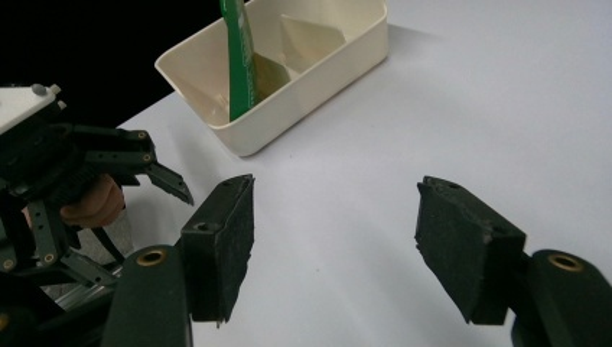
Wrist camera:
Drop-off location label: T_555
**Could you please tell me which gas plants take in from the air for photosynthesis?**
Plants take in carbon dioxide for photosynthesis.

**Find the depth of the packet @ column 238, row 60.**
0.253 m

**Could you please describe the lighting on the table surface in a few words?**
Fairly even, slightly dim, soft shadows

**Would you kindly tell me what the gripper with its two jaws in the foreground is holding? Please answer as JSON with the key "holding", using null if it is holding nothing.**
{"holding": null}

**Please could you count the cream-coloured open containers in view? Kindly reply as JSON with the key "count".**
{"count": 1}

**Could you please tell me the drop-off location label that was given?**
The drop-off location label is T_555.

